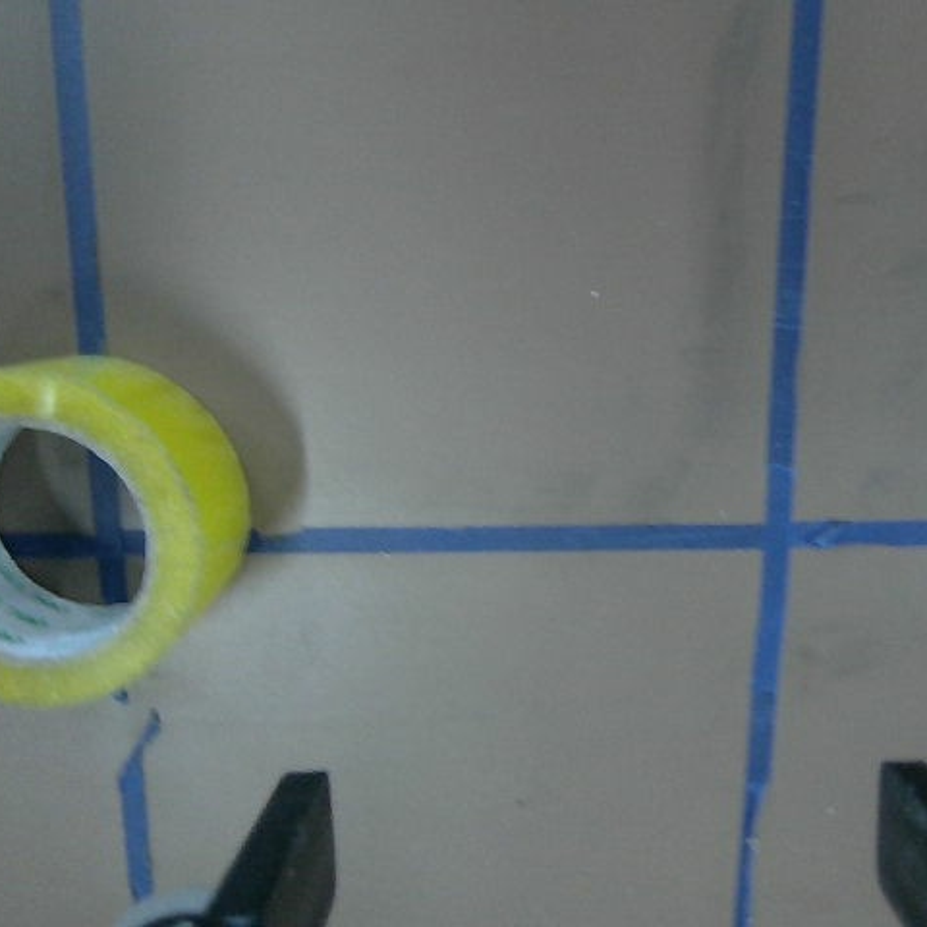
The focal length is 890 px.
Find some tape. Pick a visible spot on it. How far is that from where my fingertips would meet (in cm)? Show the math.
Where the fingertips would meet: pixel (601, 793), depth ~ 16.0 cm
Tape: pixel (24, 646), depth ~ 29.8 cm
Forward = object depth - fingertip depth = 29.8 - 16.0 = 13.8 cm
Right of the fingertips ~ -18.4 cm
Down from the fingertips ~ 0.3 cm
Straight-line distance = sqrt(forward**2 + right**2 + down**2) = sqrt(13.8**2 + (-18.4)**2 + 0.3**2) = 23.0 cm
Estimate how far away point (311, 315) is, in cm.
31.1
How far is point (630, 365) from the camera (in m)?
0.32
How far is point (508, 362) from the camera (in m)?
0.31
